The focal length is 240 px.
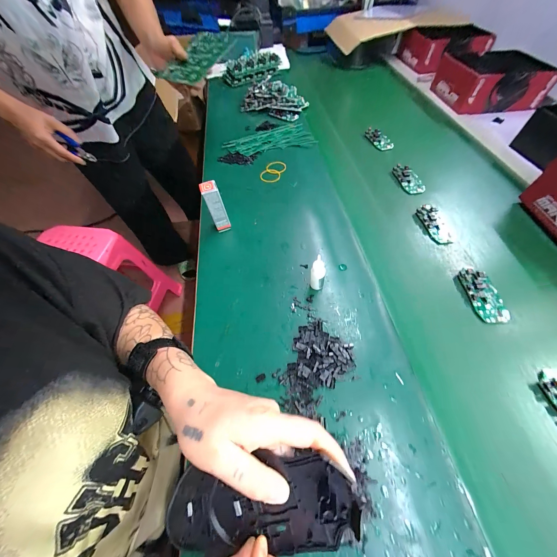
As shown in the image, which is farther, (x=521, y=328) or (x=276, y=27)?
(x=276, y=27)

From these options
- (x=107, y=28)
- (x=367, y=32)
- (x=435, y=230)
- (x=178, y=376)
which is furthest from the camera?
(x=367, y=32)

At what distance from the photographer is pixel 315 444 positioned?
0.18m

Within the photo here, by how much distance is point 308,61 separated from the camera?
3.428 feet

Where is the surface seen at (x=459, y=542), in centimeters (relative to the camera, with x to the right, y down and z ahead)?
(17.4, 25.5, 22.9)

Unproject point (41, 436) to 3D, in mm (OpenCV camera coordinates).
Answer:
(-160, 107, 161)

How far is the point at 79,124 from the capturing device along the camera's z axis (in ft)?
2.12

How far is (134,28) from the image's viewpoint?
600 millimetres

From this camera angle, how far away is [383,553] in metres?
0.23

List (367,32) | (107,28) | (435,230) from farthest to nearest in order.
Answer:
(367,32)
(107,28)
(435,230)

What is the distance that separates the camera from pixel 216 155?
639 mm

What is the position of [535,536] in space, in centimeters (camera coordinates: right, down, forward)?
(24.9, 25.0, 23.1)

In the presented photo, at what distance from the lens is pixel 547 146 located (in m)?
0.53

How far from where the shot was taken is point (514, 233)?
1.480ft

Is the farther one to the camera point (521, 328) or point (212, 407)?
point (521, 328)

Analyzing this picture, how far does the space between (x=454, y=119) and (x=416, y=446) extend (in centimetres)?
84.4

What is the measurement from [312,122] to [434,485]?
838 millimetres

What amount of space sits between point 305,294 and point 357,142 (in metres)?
0.51

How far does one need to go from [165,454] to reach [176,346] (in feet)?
0.55

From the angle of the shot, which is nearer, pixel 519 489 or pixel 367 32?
pixel 519 489

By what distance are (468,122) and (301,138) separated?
48.6 cm

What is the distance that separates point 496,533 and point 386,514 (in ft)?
0.34

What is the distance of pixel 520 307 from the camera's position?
36.2cm
